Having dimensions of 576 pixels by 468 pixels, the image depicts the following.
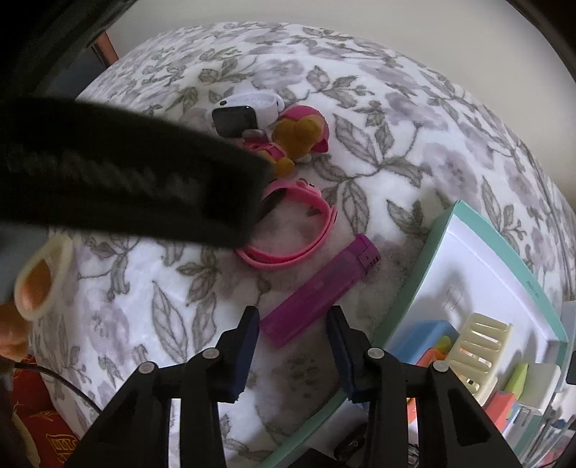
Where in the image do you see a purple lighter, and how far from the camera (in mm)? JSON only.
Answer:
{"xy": [320, 288], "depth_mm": 120}

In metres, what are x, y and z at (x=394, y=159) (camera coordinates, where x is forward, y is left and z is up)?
(0.147, -0.079, 0.073)

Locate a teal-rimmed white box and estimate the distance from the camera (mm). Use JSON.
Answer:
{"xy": [414, 284], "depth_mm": 102}

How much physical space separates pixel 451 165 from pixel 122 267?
0.29m

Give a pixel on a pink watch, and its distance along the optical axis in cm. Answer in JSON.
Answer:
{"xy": [306, 230], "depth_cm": 13.7}

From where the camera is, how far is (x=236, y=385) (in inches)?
2.57

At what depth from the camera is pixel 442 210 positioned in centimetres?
13.5

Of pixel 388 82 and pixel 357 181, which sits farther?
pixel 388 82

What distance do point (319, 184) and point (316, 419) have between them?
5.66 inches

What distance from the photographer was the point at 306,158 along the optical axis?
14.6 cm

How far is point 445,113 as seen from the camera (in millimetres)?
162

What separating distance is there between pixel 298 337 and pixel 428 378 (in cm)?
7.6

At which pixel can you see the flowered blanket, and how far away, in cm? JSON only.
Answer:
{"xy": [396, 126], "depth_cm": 15.6}

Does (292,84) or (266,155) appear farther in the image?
(292,84)

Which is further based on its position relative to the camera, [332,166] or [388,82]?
[388,82]

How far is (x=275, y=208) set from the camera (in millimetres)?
141

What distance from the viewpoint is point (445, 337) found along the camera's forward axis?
9.4cm

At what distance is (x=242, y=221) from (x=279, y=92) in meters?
0.20

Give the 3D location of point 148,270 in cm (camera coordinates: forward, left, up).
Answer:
(13.6, 10.4, -1.2)

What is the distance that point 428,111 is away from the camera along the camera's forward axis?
0.16 metres

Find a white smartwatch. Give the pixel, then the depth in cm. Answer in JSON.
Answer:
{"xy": [245, 112], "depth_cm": 13.5}

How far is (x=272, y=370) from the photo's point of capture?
4.60 inches
